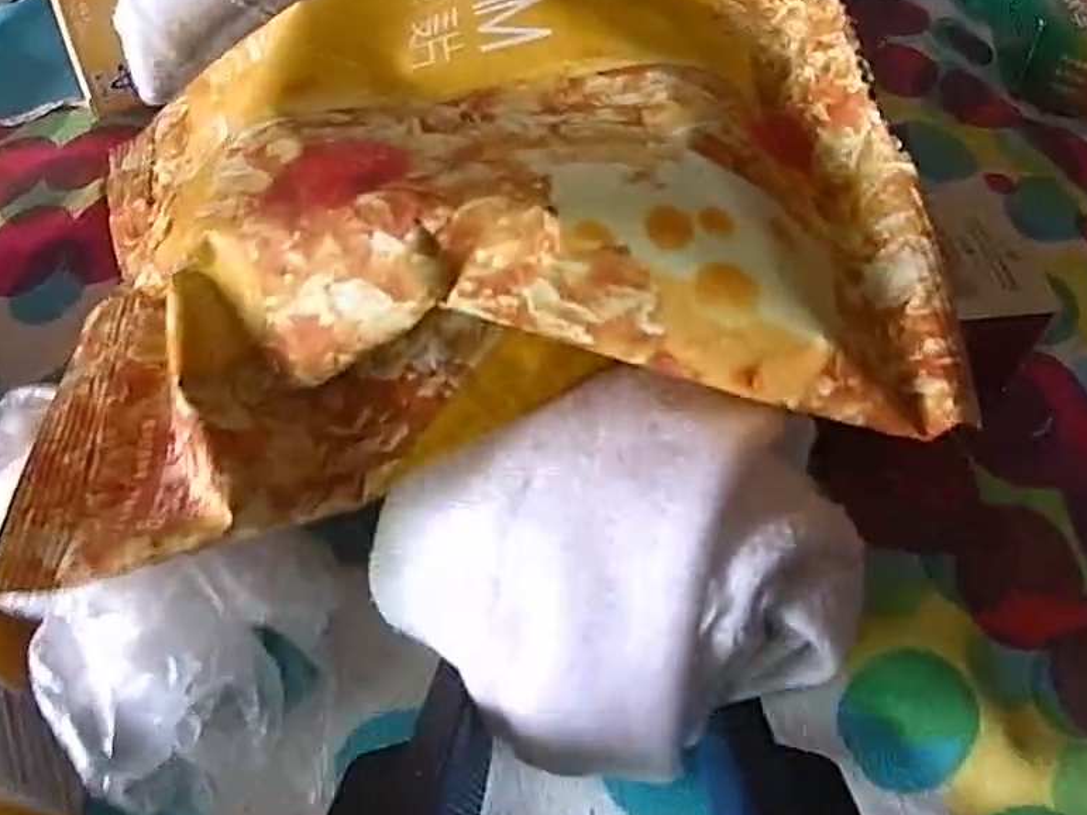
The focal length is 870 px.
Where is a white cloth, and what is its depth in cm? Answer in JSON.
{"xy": [623, 564], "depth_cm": 9.6}
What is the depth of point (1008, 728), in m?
0.130
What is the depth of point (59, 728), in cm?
9.6
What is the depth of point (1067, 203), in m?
0.201
